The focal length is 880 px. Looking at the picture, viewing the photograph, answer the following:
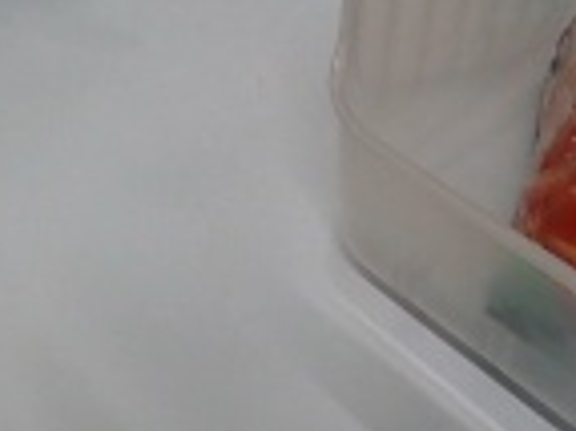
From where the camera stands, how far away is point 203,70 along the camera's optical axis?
286mm

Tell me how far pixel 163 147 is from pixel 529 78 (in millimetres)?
114

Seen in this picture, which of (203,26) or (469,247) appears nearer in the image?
(469,247)

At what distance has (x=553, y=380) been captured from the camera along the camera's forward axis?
18.8 cm

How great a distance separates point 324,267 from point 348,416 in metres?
0.045

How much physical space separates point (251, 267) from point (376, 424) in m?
0.054

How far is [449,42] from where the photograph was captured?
9.35 inches

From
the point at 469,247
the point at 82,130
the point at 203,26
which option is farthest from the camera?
the point at 203,26

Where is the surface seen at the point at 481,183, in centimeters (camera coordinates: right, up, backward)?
(5.3, 0.9, -25.6)

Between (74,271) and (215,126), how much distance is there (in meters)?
0.068

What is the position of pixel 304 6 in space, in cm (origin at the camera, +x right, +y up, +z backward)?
(0.5, 7.3, -31.3)

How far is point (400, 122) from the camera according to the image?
24.1 cm

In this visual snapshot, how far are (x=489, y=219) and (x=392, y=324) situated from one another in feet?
0.177

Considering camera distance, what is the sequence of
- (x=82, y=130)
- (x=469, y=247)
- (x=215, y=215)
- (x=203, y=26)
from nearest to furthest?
(x=469, y=247), (x=215, y=215), (x=82, y=130), (x=203, y=26)

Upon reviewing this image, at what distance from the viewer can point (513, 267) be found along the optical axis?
6.90 inches

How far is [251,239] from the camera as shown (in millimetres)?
237

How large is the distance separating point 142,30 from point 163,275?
11.0cm

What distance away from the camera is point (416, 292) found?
209 millimetres

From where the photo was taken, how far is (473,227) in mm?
176

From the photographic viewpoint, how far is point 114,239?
23.4cm

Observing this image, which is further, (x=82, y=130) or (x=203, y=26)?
(x=203, y=26)

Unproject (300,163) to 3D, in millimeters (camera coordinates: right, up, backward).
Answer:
(3, 15, -258)

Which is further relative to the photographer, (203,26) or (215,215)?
(203,26)
